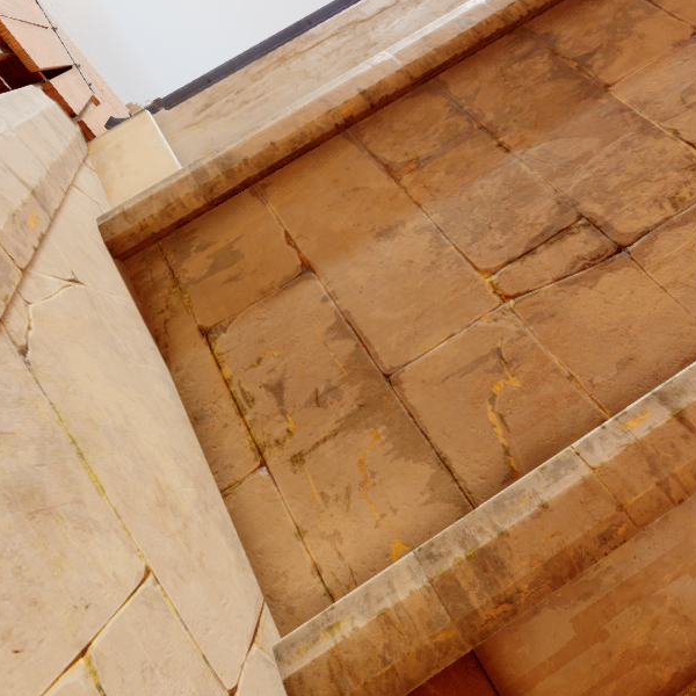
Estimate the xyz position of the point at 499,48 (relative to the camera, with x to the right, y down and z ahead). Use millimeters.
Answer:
(972, -1926, 2364)

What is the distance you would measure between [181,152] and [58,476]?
2629 mm

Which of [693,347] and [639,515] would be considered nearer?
[639,515]

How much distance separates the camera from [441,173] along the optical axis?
2115mm

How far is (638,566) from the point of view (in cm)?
205

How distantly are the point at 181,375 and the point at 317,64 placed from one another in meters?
2.63

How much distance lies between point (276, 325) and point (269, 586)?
46.8 inches

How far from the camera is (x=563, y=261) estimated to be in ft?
6.02

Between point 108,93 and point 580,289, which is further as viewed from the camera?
point 108,93

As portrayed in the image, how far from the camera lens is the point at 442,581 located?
1.37 meters

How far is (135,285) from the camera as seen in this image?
219cm

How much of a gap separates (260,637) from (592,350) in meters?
1.80

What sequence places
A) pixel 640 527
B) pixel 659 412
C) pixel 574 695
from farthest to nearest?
pixel 574 695 → pixel 659 412 → pixel 640 527

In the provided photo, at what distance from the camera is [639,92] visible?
6.86 feet

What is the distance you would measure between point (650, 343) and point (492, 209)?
983mm

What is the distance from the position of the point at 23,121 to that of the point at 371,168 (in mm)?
1877

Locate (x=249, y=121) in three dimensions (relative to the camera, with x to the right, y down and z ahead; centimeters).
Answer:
(-74, -172, 280)

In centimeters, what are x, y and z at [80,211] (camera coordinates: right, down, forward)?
(-152, -78, 210)

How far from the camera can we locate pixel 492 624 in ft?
4.34

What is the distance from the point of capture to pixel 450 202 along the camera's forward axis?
2.04 metres

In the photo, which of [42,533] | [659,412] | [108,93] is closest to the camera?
[42,533]

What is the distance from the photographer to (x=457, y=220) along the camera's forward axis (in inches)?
78.7

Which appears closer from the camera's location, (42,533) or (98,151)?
(42,533)
